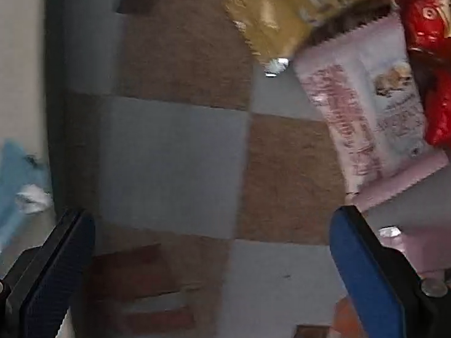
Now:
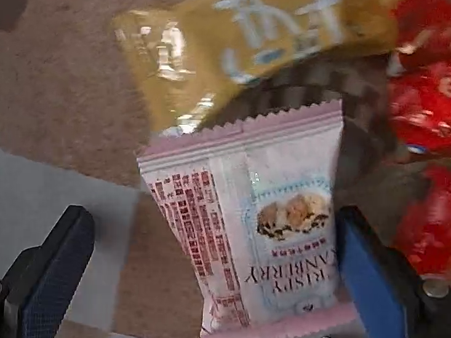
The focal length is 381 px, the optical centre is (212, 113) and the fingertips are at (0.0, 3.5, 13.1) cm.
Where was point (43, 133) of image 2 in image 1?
[179, 82]
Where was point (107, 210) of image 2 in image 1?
[227, 132]
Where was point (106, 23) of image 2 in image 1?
[217, 5]
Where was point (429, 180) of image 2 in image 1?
[436, 76]
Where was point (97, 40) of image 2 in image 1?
[212, 16]
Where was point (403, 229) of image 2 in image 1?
[427, 108]
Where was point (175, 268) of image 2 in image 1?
[282, 168]
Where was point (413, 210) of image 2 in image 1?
[431, 96]
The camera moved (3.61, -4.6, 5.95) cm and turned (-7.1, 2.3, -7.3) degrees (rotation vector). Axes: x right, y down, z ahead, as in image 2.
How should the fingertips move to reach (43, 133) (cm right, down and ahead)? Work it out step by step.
In image 1: (179, 82)
Lens distortion: too large to triangulate
Depth by eye ≈ 11.7 cm
Right of the camera ≈ -5.6 cm
Down from the camera ≈ 0.6 cm
From the fingertips = (right, down, depth) − fingertips = (-5.6, 0.6, 11.7) − (0.0, 3.5, 13.1) = (-5.6, -2.9, -1.4) cm
If I closed now, would that point be between the fingertips? no
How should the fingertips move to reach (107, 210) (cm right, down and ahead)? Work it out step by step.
In image 1: (227, 132)
Lens distortion: small
Without the rotation = (227, 132) rotated by (7.1, -2.3, 7.3) degrees = (212, 86)
Parallax in y = 86 − 210 = -124 px
Pixels from centre = 86 − 113 = -27 px
Depth = (focal length × move down − pixels from centre × move ahead) / parallax = (381 × (-4.6) − (-27) × 5.95) / (-124) = (-1752.6 − (-160.65)) / (-124) = -1591.95 / (-124) = 12.8 cm
Right of the camera ≈ -3.7 cm
Down from the camera ≈ 3.4 cm
From the fingertips = (right, down, depth) − fingertips = (-3.7, 3.4, 12.8) − (0.0, 3.5, 13.1) = (-3.7, -0.1, -0.3) cm
If I closed now, would that point be between the fingertips? maybe
